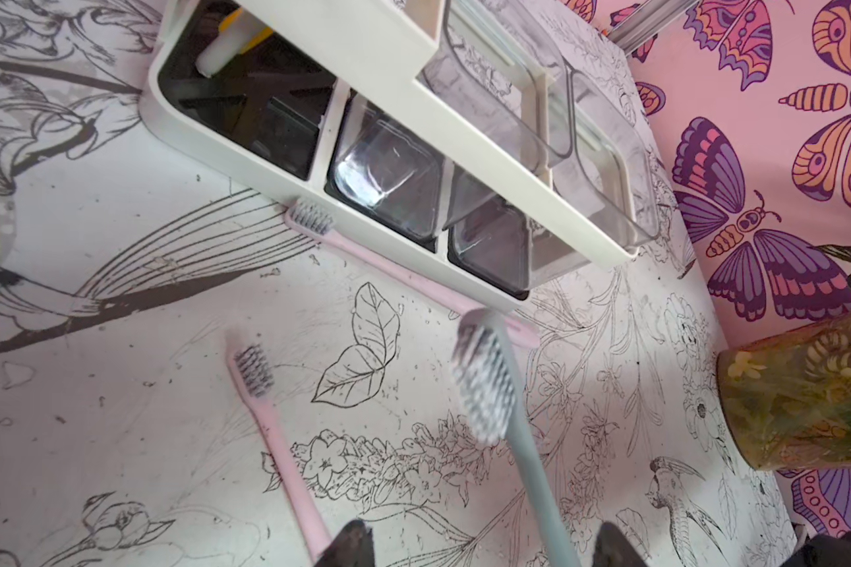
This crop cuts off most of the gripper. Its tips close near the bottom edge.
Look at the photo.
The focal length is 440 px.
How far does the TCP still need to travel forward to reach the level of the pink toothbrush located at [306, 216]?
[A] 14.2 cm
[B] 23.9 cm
A
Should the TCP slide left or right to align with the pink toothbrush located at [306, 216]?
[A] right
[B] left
B
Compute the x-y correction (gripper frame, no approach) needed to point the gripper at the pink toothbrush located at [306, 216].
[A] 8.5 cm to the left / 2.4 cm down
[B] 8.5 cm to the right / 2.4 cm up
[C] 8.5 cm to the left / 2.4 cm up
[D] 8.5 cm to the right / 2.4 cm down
C
